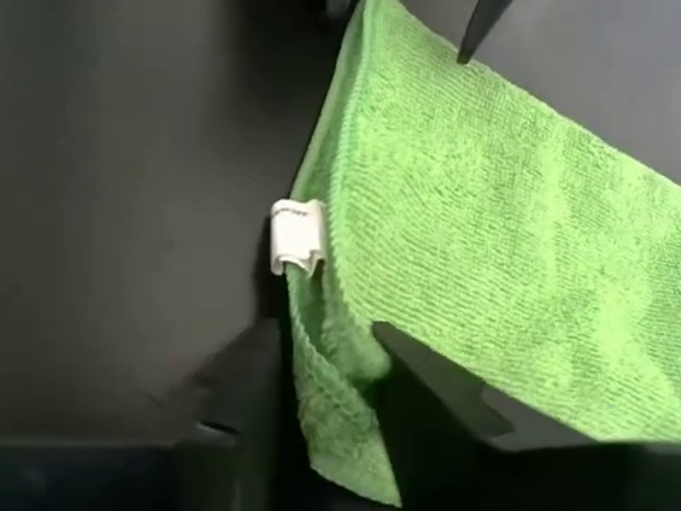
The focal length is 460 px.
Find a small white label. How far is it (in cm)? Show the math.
Pixel: (297, 217)
Edge pixels: (271, 237), (324, 237)
Apparent size = 324 − 271 = 53 px
True size ≈ 1.4 cm
Depth = focal length × true size ÷ apparent size = 460 × 1.4 ÷ 53 = 12.2 cm
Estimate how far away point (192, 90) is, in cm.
12.7
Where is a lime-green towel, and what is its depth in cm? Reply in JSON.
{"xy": [529, 250], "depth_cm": 14.9}
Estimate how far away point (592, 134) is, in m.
0.176
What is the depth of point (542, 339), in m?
0.139
